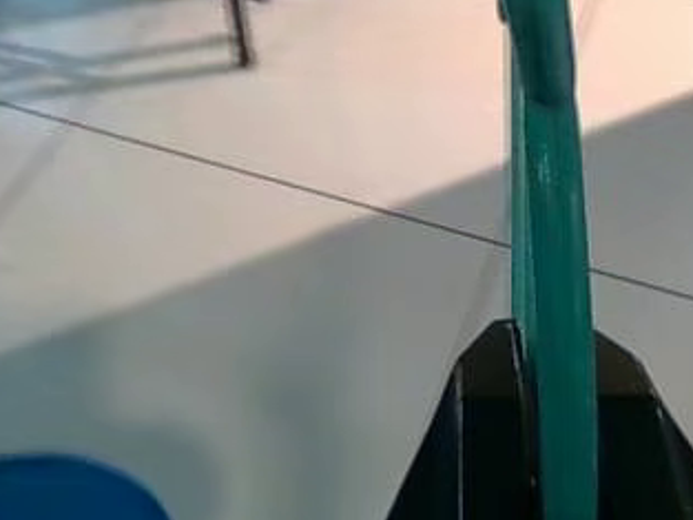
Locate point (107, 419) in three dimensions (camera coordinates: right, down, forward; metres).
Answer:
(-0.233, 0.156, 0.923)

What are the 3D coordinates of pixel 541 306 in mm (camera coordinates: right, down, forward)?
(15, 3, 66)

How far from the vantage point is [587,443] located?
2.58 inches

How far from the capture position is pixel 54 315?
990 mm

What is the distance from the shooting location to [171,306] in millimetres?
982

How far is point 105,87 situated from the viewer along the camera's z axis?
1158 mm

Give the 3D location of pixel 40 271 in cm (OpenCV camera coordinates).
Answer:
(-32.9, 1.0, 102.2)

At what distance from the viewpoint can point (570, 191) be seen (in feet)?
0.206

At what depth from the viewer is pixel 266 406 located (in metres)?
0.913

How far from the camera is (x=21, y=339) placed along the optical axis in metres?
0.980

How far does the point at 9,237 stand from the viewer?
3.442ft

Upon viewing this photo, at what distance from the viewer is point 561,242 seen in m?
0.064
